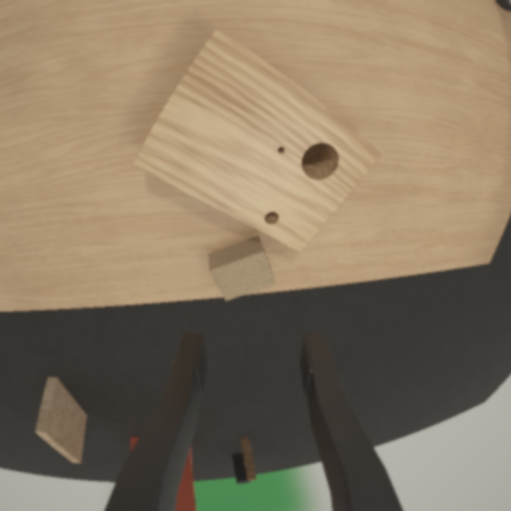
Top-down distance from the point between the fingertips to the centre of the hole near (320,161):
9 cm
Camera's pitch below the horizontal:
53°
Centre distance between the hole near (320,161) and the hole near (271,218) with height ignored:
7 cm
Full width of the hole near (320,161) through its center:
4 cm
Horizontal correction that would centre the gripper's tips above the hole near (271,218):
7 cm
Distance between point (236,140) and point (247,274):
16 cm
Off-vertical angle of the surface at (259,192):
90°
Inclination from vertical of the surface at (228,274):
90°
